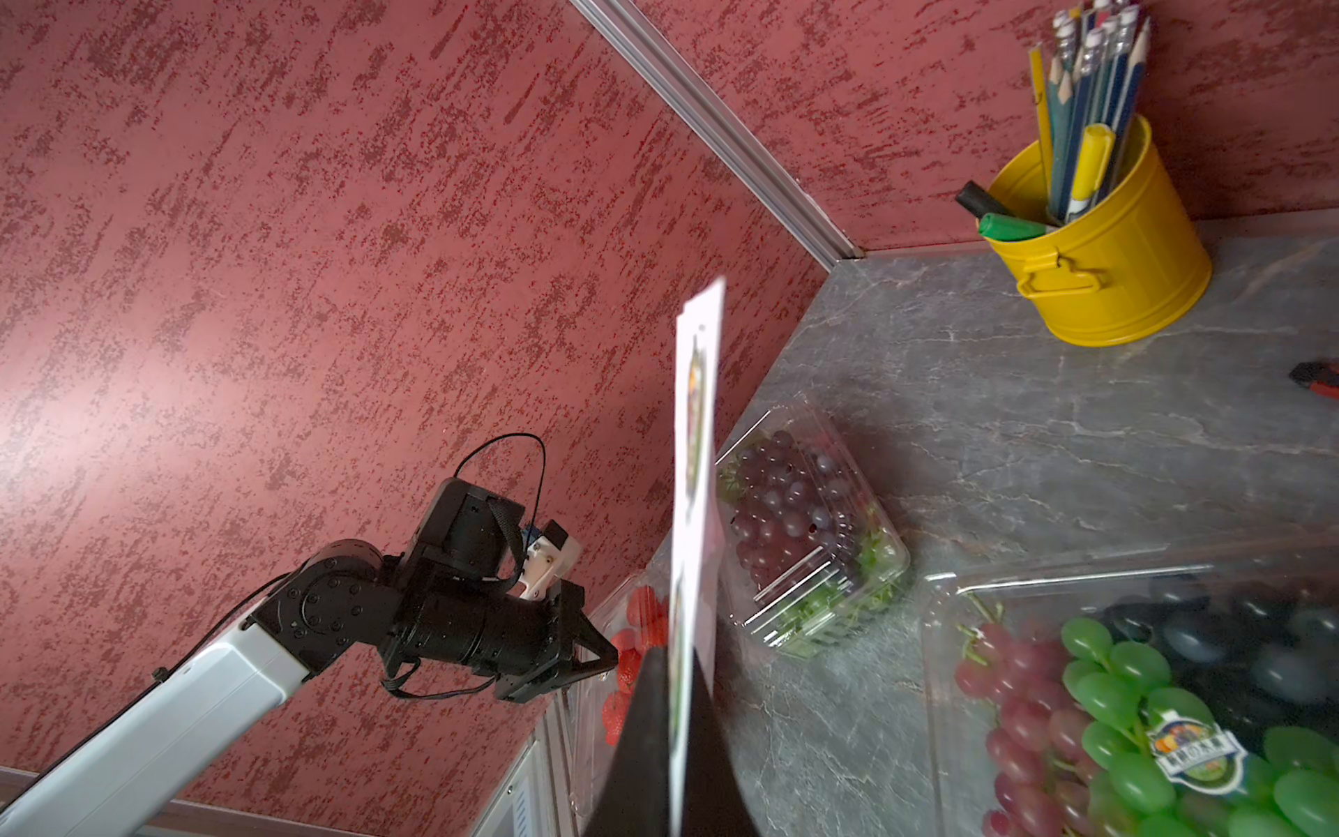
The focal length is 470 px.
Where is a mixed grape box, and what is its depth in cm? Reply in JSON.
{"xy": [816, 562], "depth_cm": 35.1}
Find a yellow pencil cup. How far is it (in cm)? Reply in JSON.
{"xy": [1113, 274], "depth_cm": 29.6}
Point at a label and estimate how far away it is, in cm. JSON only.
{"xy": [1197, 751], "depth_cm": 16.8}
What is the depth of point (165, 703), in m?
0.278
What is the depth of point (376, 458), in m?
0.558
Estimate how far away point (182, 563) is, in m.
0.516
